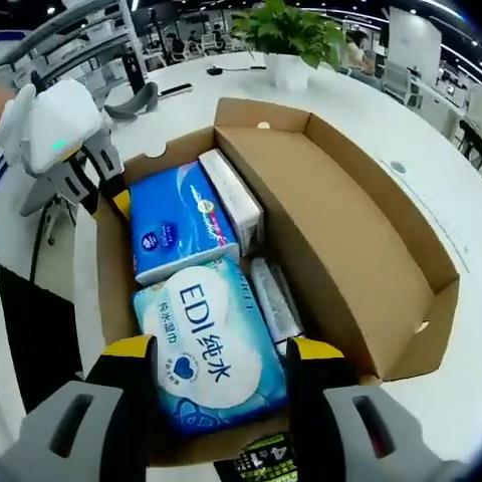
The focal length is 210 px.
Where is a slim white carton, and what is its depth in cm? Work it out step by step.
Position in the image: (230, 196)
Edges: (222, 205), (250, 192)
Size in the image = √((250 - 222)² + (205 - 192)²) = 31 px
True size ≈ 2.9 cm
Distance from the camera = focal length × true size / size in the image = 210 × 2.9 / 31 = 19.6 cm
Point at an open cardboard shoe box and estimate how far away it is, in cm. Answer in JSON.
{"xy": [358, 232], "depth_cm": 15.7}
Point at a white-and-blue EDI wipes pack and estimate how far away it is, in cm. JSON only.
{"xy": [208, 356], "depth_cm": 12.9}
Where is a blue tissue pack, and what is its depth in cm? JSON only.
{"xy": [178, 221], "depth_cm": 19.6}
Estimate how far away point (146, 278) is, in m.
0.180
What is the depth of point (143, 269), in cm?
17.9
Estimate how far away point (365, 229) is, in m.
0.163
